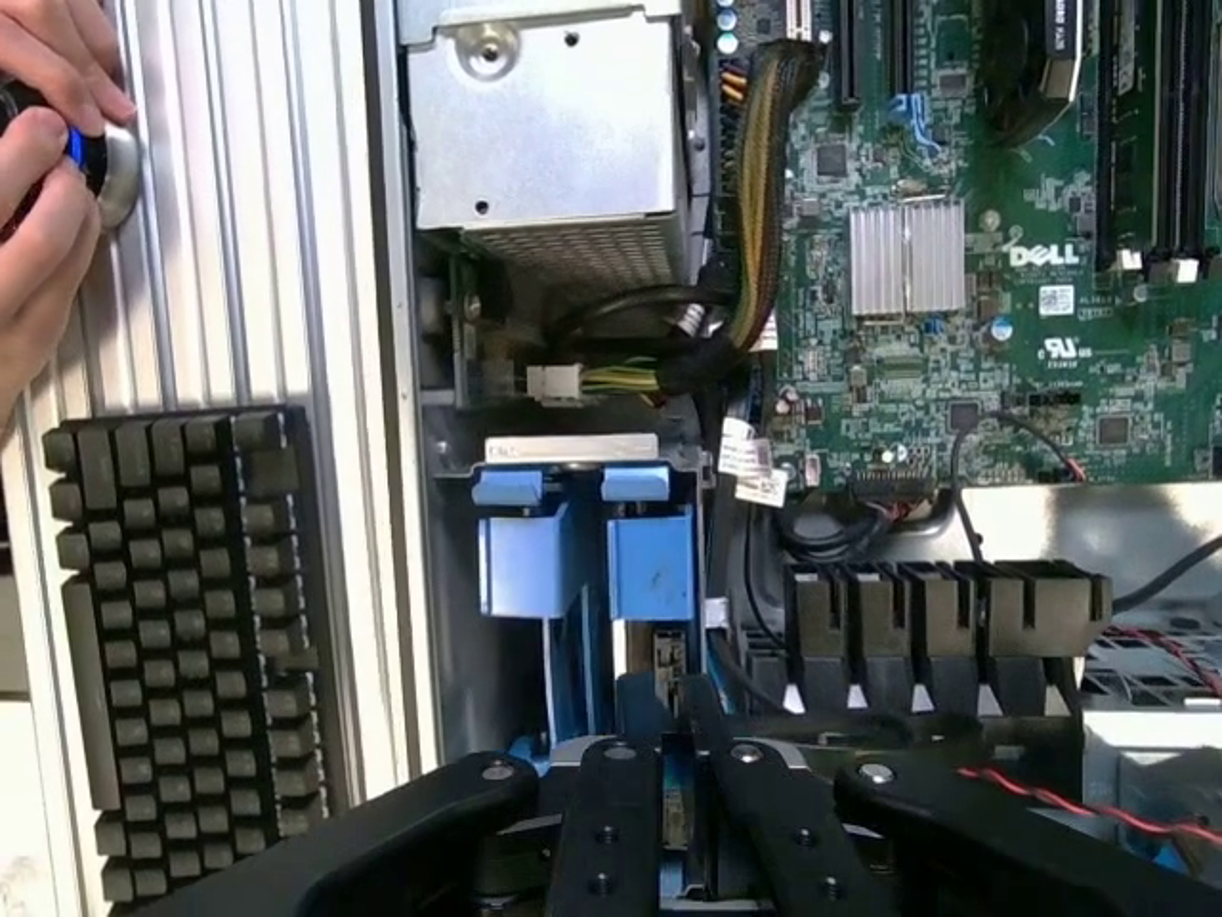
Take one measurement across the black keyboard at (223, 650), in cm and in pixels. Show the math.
True size ≈ 12.3 cm
Endpoints: (75, 669), (325, 638)
Apparent size = √((325 − 75)² + (669 − 638)²) = 252 px
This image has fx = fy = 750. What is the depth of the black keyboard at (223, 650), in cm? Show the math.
Distance = focal length × true size / apparent size = 750 × 12.3 / 252 = 36.6 cm
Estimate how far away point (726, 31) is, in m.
0.302
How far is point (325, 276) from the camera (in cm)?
36.4
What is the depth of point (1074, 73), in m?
0.231
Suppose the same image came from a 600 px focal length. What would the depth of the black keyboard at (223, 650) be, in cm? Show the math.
Distance = focal length × true size / apparent size = 600 × 12.3 / 252 = 29.3 cm
